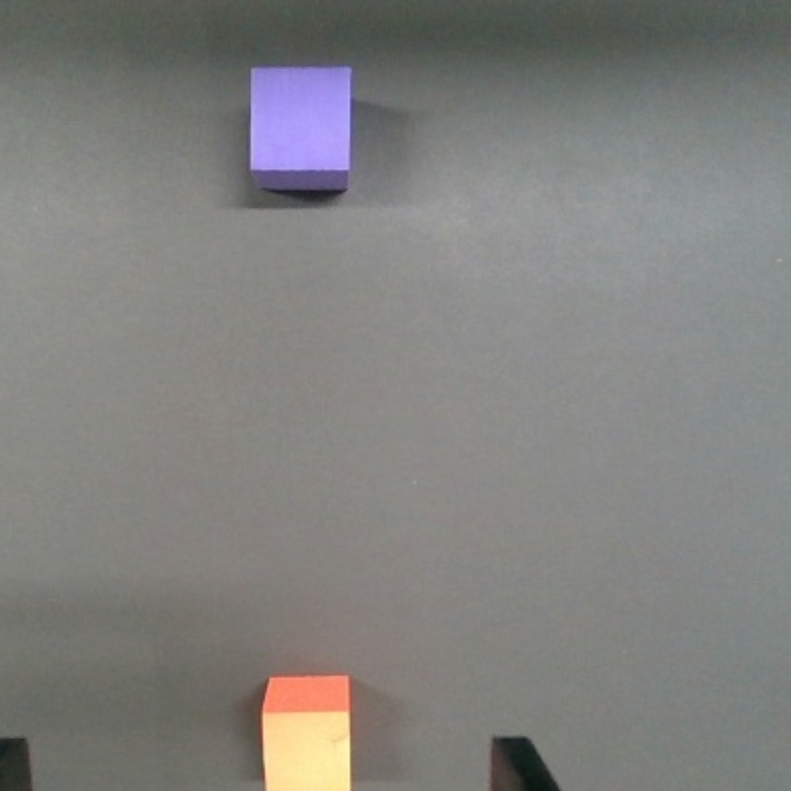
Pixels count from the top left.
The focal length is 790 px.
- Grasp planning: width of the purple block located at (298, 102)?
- 2.3 in.
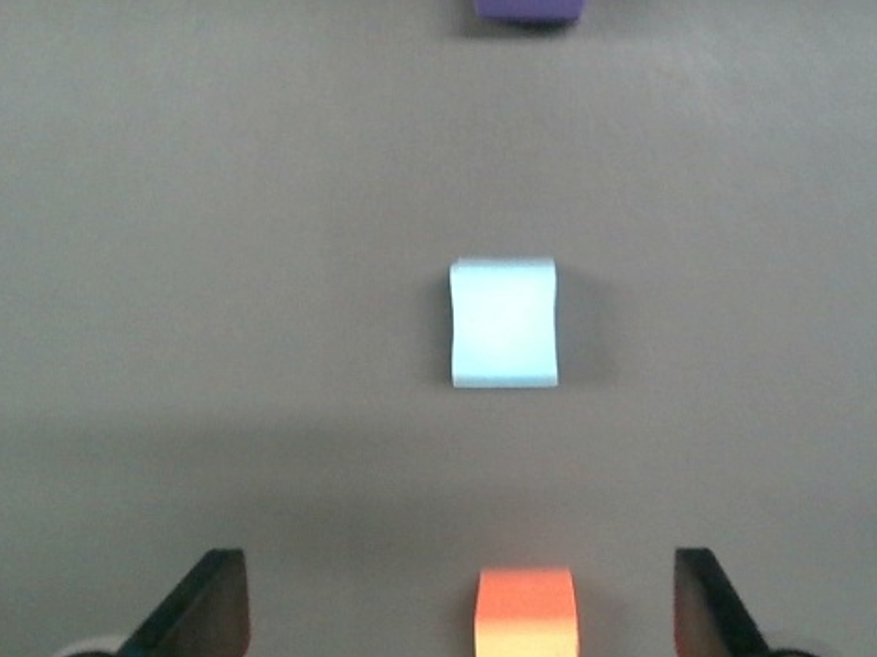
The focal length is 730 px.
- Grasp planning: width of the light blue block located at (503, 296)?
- 2.3 in.
